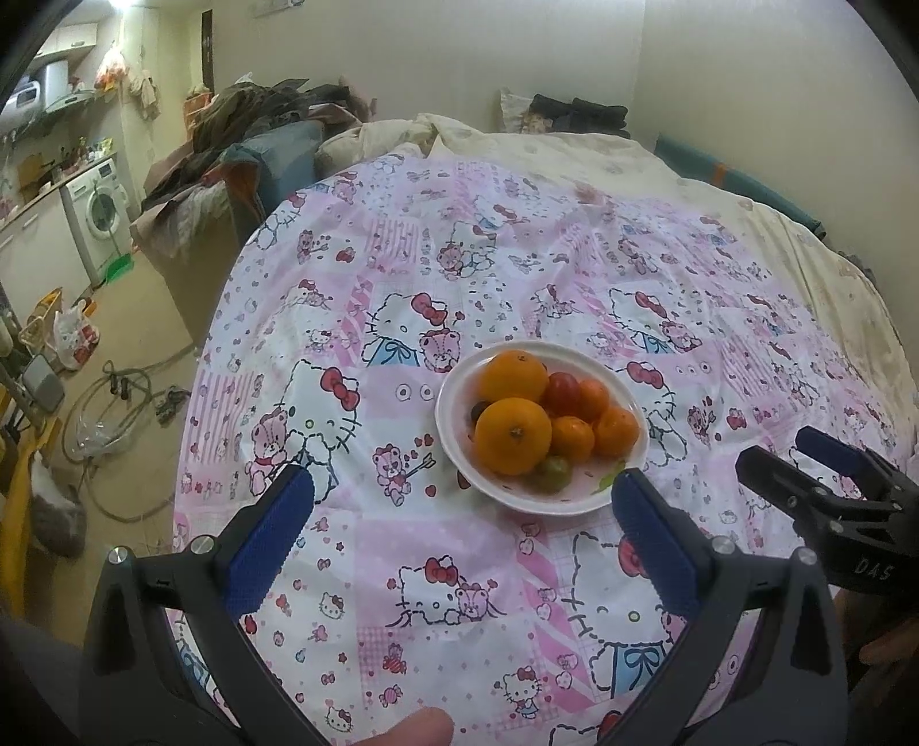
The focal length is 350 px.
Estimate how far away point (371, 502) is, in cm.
24.8
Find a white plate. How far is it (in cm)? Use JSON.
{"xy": [582, 496], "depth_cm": 26.1}
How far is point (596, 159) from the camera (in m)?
1.058
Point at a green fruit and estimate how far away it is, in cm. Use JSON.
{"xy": [550, 477], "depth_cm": 26.6}
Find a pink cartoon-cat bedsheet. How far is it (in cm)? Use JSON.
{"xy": [413, 594], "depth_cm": 20.0}
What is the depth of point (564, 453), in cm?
28.1
